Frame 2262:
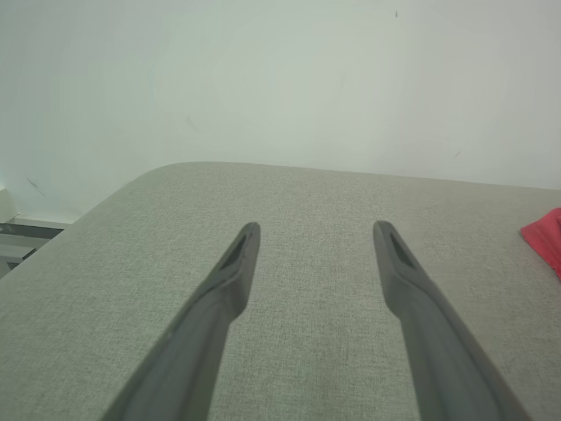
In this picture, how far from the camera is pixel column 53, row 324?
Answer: 8.9 inches
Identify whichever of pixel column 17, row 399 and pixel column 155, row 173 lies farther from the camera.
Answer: pixel column 155, row 173
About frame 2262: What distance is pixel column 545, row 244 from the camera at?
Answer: 9.9 inches
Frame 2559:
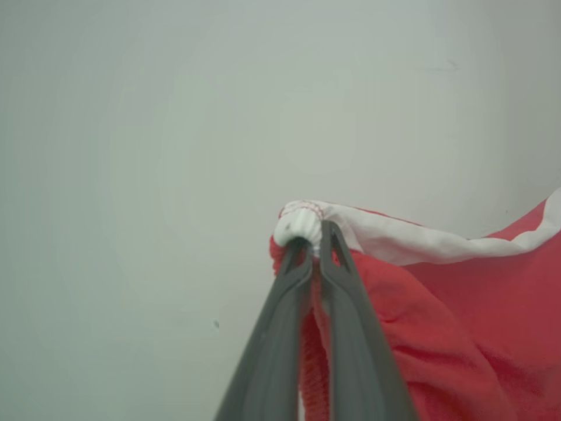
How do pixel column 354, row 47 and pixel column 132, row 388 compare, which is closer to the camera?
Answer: pixel column 132, row 388
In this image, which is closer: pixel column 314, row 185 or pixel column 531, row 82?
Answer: pixel column 314, row 185
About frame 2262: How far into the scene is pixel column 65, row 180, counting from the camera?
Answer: 30.2 inches
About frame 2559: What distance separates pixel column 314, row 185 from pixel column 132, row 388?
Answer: 13.0 inches
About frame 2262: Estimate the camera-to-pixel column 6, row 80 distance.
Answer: 26.3 inches
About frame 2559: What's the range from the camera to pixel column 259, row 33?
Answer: 14.5 inches
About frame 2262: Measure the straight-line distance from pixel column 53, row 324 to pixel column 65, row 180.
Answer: 26.5 inches
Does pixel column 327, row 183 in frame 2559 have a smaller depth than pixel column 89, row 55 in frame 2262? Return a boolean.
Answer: true
